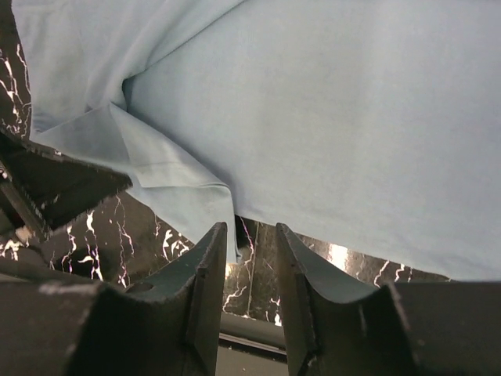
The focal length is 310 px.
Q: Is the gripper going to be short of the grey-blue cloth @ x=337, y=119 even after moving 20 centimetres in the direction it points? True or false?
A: false
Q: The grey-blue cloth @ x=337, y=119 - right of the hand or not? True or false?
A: true
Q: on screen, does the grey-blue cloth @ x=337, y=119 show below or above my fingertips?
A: above
